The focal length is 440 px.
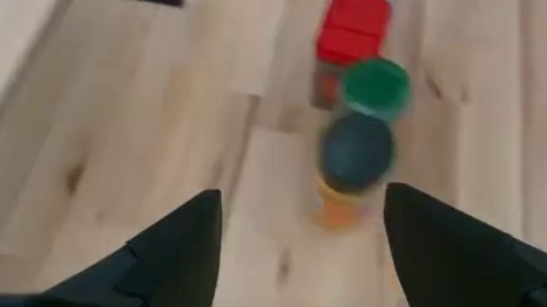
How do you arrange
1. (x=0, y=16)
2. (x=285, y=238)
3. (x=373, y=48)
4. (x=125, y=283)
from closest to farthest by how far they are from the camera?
(x=125, y=283) < (x=0, y=16) < (x=373, y=48) < (x=285, y=238)

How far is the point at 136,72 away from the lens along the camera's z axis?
40.6 centimetres

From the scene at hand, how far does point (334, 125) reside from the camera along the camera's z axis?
0.860 ft

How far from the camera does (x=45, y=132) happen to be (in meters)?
0.383

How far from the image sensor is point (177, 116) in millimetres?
388

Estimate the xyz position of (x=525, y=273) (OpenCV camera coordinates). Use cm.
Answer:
(3.7, 1.7, 6.5)

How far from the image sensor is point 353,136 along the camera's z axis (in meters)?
0.258

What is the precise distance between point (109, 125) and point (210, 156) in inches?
3.79

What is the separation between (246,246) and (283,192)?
0.052m

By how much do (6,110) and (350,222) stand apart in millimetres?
239

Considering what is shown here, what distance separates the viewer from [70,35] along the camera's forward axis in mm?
423

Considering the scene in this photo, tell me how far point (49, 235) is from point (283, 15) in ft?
0.942

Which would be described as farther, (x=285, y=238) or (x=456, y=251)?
(x=285, y=238)

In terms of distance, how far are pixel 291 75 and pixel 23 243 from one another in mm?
264

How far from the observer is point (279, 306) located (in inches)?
12.93

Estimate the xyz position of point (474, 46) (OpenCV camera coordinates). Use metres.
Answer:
(0.188, -0.100, 0.413)

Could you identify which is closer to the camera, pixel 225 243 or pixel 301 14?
pixel 225 243

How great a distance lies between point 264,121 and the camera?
0.385m

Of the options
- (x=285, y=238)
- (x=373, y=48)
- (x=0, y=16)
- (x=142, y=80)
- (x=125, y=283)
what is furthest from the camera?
(x=142, y=80)

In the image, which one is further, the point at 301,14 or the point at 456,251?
the point at 301,14

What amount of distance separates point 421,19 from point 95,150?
0.326 m

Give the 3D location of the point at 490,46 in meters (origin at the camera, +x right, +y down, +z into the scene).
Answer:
(0.203, -0.100, 0.413)

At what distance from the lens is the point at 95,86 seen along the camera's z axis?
0.401 m
